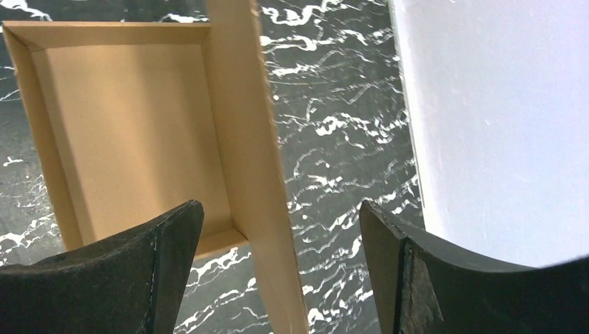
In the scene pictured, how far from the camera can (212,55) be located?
1.133 feet

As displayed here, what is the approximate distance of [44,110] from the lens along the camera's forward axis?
31.4cm

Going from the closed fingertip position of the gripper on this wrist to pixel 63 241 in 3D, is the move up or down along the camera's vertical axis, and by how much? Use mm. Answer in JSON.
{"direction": "down", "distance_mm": 51}

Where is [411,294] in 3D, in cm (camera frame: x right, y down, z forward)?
(3.4, 3.6, 8.6)

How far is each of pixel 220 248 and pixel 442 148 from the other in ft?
1.40

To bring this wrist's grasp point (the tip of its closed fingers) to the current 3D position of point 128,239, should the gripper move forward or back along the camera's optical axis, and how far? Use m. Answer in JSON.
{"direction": "back", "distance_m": 0.058}

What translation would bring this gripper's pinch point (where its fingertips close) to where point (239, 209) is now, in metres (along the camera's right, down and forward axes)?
(-0.061, 0.031, 0.222)

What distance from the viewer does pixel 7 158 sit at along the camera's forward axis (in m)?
0.31

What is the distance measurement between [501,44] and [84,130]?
55.3 centimetres

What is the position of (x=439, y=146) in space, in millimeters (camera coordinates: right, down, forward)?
(266, -44, 554)

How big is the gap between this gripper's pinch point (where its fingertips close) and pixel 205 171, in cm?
27.8

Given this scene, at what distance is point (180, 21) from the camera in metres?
0.37

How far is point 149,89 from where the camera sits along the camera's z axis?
1.195 ft

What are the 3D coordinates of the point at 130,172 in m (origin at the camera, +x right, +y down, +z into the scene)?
(-0.199, 0.003, 0.362)

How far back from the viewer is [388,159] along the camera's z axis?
0.55 meters

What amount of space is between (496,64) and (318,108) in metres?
0.27

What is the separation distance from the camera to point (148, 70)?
1.188 ft

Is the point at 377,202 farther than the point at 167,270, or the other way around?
the point at 377,202

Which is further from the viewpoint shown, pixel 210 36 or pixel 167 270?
pixel 210 36

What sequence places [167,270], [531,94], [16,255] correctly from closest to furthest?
[167,270] < [16,255] < [531,94]

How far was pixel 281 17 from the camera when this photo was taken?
0.43 metres

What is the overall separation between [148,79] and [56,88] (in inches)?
3.67

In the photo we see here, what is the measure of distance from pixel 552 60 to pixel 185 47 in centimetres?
46.6

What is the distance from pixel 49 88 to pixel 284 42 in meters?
0.29

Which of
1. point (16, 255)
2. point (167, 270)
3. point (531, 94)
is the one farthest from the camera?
point (531, 94)

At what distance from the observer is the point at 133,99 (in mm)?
357

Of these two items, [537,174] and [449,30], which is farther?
[449,30]
